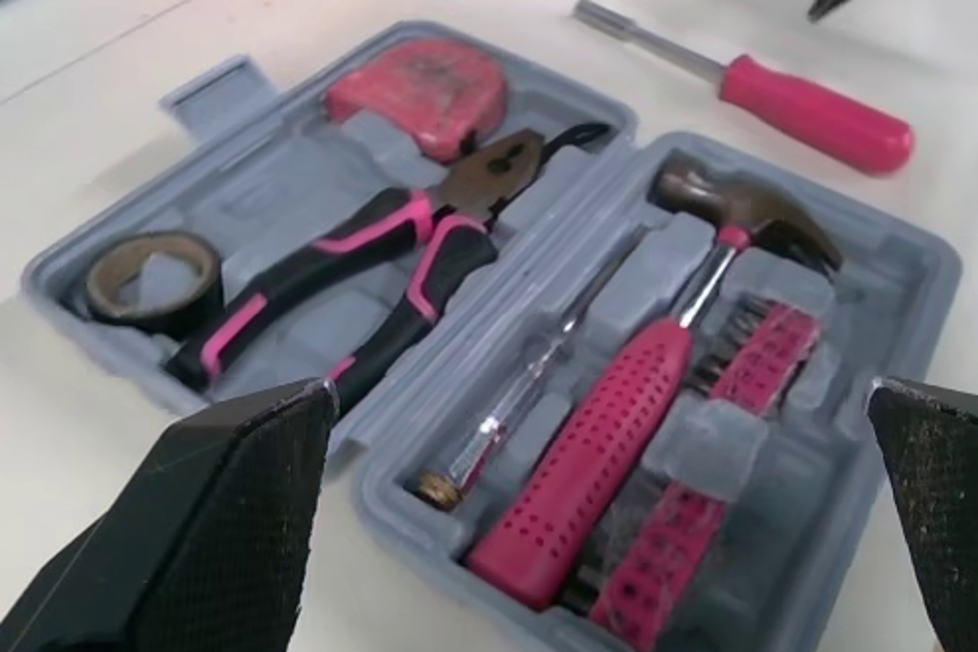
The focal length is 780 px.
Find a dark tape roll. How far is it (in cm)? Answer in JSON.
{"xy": [119, 265], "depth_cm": 25.6}
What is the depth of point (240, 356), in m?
0.241
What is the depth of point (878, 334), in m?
0.268
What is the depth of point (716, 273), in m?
0.271
